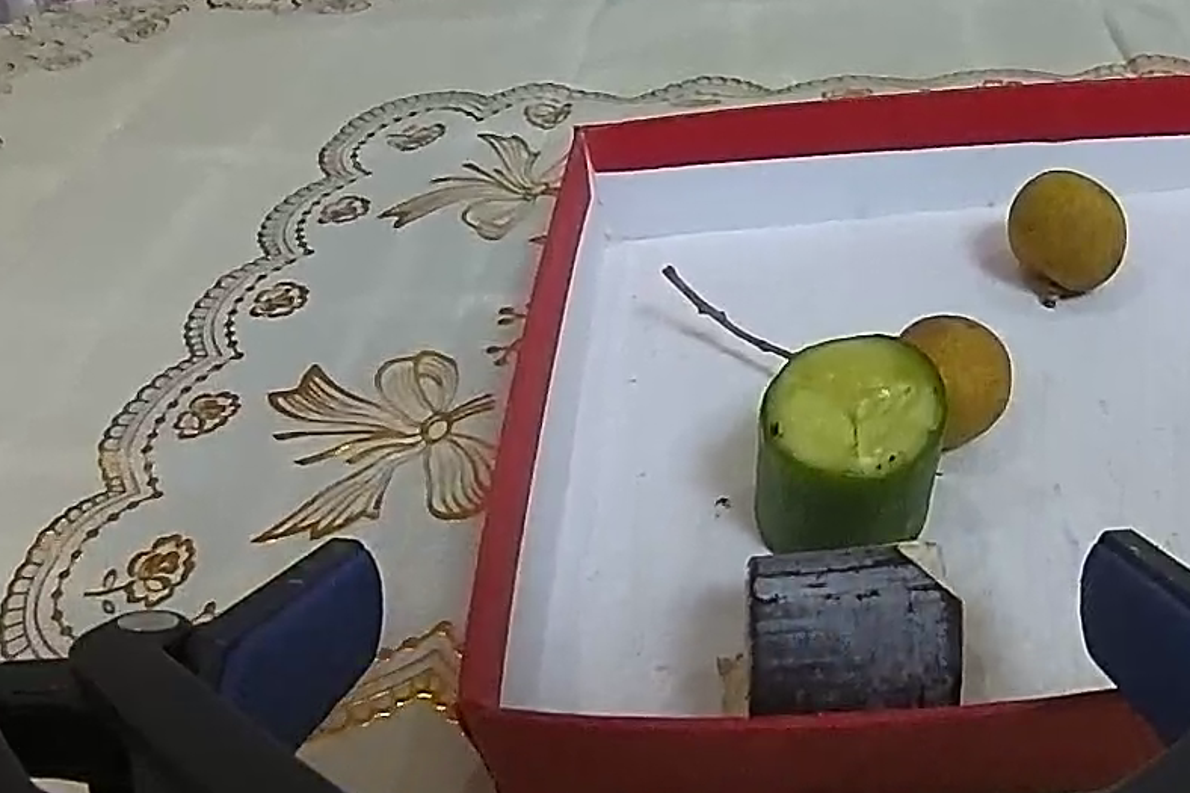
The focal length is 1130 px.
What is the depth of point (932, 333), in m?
0.22
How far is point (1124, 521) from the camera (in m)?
0.20
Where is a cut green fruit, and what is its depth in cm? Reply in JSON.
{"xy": [847, 410], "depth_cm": 19.0}
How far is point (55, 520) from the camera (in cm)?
22.5
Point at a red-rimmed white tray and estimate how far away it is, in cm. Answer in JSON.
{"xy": [1159, 396], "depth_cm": 23.3}
